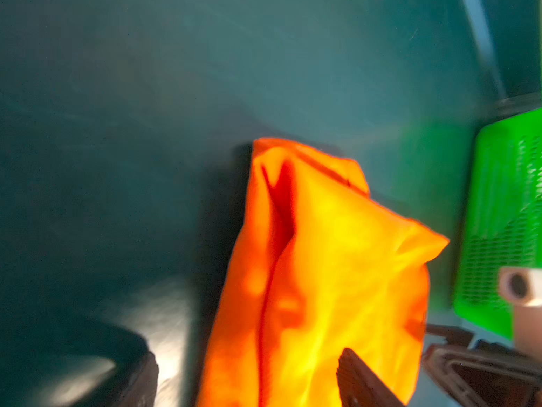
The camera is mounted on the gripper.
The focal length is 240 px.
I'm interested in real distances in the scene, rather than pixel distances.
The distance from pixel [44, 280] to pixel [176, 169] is 2.2 inches.
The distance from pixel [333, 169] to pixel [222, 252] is 3.0 inches.
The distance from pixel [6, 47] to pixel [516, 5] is 20.3 inches.
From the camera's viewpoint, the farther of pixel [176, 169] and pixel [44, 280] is pixel [176, 169].
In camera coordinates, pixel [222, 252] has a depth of 4.4 inches.
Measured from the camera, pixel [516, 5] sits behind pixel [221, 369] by 10.1 inches.
